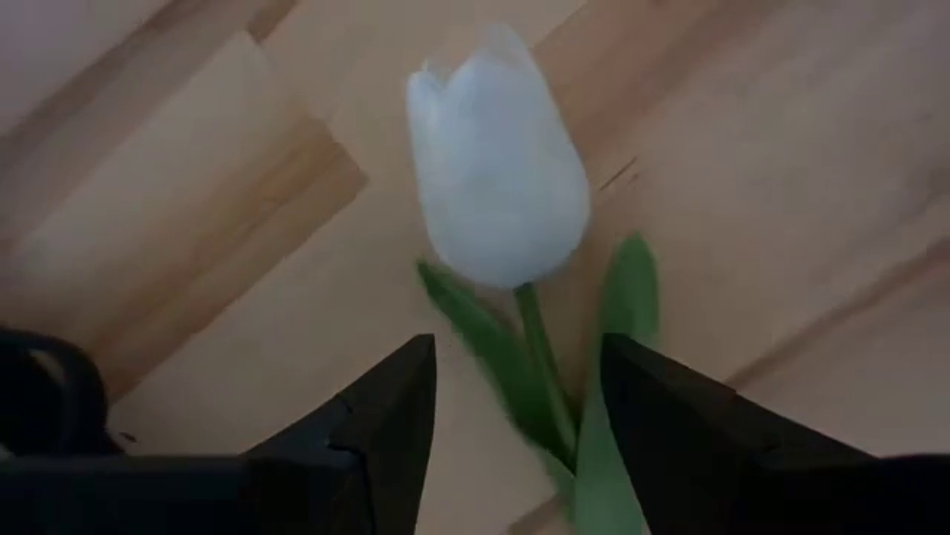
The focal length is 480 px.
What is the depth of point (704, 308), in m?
0.12
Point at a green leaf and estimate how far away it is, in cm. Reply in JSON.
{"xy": [490, 339], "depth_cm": 12.2}
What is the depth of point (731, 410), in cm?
6.9
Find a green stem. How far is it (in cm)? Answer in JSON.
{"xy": [526, 296], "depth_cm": 12.1}
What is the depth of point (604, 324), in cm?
12.0
